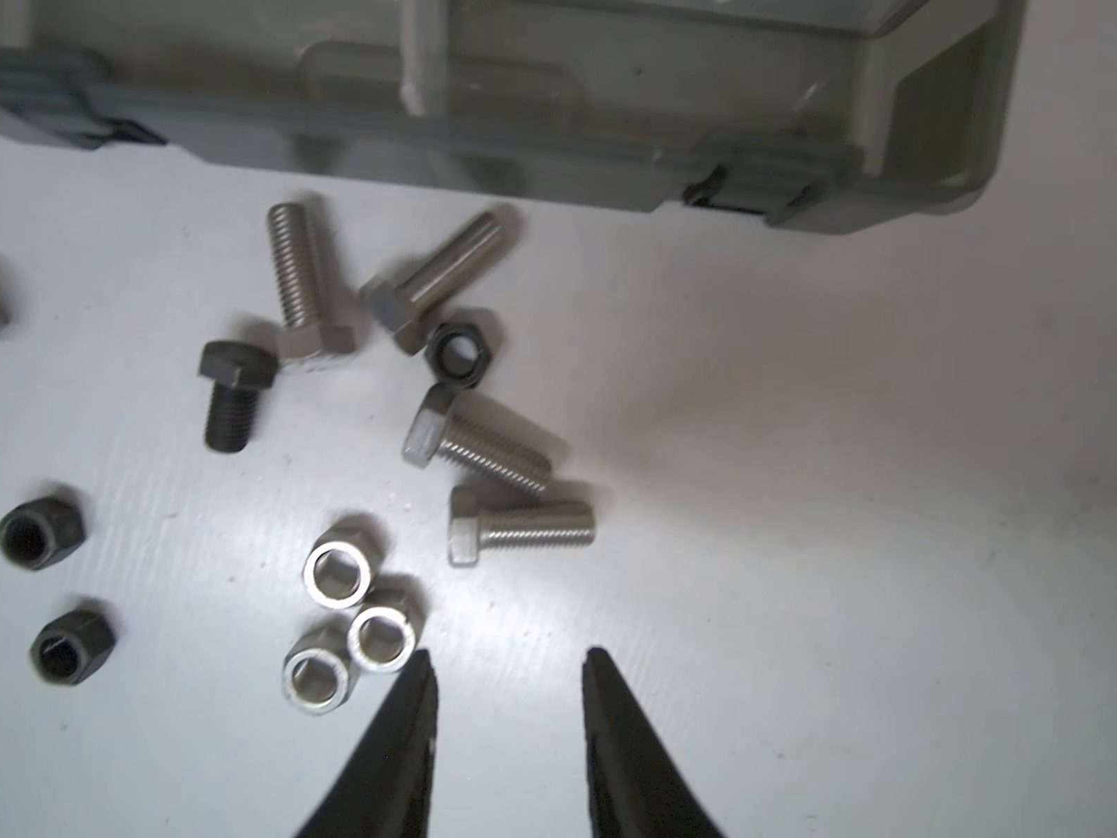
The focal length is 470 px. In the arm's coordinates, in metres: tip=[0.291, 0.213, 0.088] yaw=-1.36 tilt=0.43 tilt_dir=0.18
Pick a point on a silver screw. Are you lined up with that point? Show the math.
Silver screw: pixel (557, 525)
Where the gripper would land: (500, 553)
Gap right in the image: about 0.019 m
Gap up in the image: about 0.014 m
Image right, in the arm's axes = (cos(yaw), sin(yaw)) = (cos(-1.36), sin(-1.36)) = (0.209, -0.978)
Image up, in the arm's axes = (-sin(yaw), cos(yaw)) = (0.978, 0.209)
Move = gap right * image right + gap up * image up = 0.019 * (0.209, -0.978) + 0.014 * (0.978, 0.209) = (0.018, -0.016) m
New position = tip + move = (0.291, 0.213) + (0.018, -0.016) = (0.309, 0.197) m
Length of the move = sqrt(0.018^2 + (-0.016)^2) = 0.024 m
Lined up (within 0.02 m)? 0.024 >= 0.02, so no
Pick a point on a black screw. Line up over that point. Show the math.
Black screw: pixel (240, 368)
Where the gripper would land: (500, 553)
Gap right in the image: about -0.084 m
Gap up in the image: about 0.063 m
Image right, in the arm's axes = (cos(yaw), sin(yaw)) = (cos(-1.36), sin(-1.36)) = (0.209, -0.978)
Image up, in the arm's axes = (-sin(yaw), cos(yaw)) = (0.978, 0.209)
Move = gap right * image right + gap up * image up = -0.084 * (0.209, -0.978) + 0.063 * (0.978, 0.209) = (0.044, 0.095) m
New position = tip + move = (0.291, 0.213) + (0.044, 0.095) = (0.335, 0.308) m
Length of the move = sqrt(0.044^2 + 0.095^2) = 0.105 m
Lined up before moving (within 0.02 m)? 0.105 >= 0.02, so no
